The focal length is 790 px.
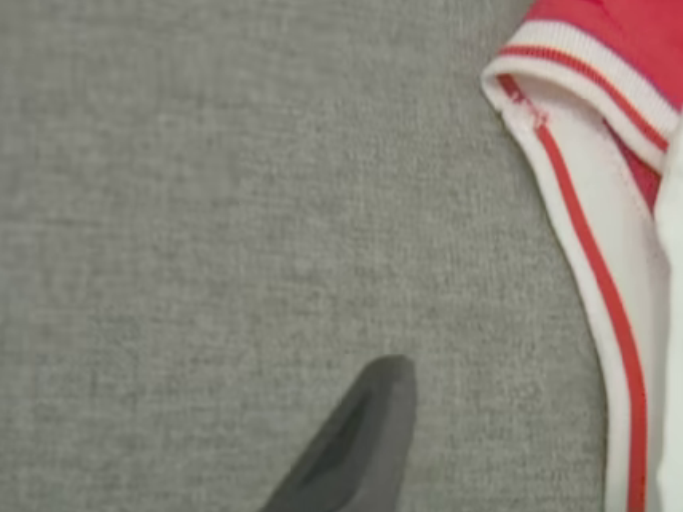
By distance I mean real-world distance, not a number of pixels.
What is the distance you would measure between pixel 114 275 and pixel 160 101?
1.47 inches

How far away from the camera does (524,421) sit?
146 millimetres

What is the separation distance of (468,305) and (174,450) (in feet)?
0.195

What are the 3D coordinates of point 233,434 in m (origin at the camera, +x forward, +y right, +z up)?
(0.143, -0.018, -0.032)

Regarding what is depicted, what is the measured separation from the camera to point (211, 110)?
169mm

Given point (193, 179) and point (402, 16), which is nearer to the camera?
point (193, 179)

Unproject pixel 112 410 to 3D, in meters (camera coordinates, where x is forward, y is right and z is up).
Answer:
(0.144, -0.038, -0.027)

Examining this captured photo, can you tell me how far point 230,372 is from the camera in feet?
0.484

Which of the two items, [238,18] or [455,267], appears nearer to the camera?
[455,267]

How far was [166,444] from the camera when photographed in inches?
5.59

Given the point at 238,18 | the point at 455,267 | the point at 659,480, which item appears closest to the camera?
the point at 659,480

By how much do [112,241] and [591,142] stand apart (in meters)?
0.099

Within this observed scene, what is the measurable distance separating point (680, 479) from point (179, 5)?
139 millimetres

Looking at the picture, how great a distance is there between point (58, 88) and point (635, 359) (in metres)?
0.124

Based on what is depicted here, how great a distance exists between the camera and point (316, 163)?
166 millimetres

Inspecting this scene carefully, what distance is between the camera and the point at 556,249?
161mm

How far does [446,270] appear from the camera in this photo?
6.20 inches

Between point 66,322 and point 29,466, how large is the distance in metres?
0.025

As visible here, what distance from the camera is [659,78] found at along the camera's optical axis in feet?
0.573

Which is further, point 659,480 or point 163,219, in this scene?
point 163,219

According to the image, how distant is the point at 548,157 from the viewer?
0.168 meters

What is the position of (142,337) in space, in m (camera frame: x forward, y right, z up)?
(0.149, -0.034, -0.015)

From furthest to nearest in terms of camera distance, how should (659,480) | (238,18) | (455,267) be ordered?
1. (238,18)
2. (455,267)
3. (659,480)
